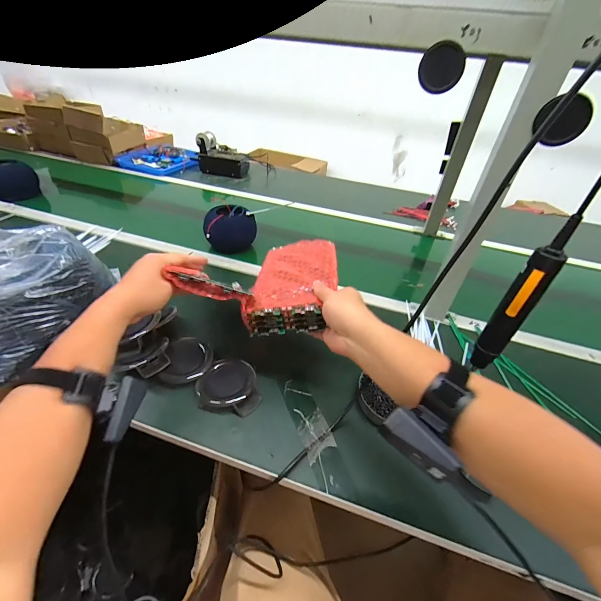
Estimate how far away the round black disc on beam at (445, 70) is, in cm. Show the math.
Edges: (442, 40), (442, 93)
Real size across the line of sight ~ 7.9 cm
Size in pixels = 93 - 40 = 53 px
Focal length ~ 310 px
Distance from the camera = focal length * real size / size in pixels = 310 * 7.9 / 53 = 46.2 cm
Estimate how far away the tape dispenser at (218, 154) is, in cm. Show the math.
Edges: (195, 139), (247, 174)
Real size across the line of sight ~ 26.4 cm
Size in pixels = sqrt((247 - 195)**2 + (174 - 139)**2) = 63 px
Distance from the camera = focal length * real size / size in pixels = 310 * 26.4 / 63 = 129.9 cm
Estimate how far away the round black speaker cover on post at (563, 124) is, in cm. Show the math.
Edges: (533, 119), (592, 118)
Real size across the line of sight ~ 8.3 cm
Size in pixels = sqrt((592 - 533)**2 + (119 - 118)**2) = 59 px
Distance from the camera = focal length * real size / size in pixels = 310 * 8.3 / 59 = 43.6 cm
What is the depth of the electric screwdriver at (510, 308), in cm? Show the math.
Edges: (555, 249), (472, 371)
Real size across the line of sight ~ 18.4 cm
Size in pixels = sqrt((555 - 472)**2 + (371 - 249)**2) = 148 px
Distance from the camera = focal length * real size / size in pixels = 310 * 18.4 / 148 = 38.5 cm
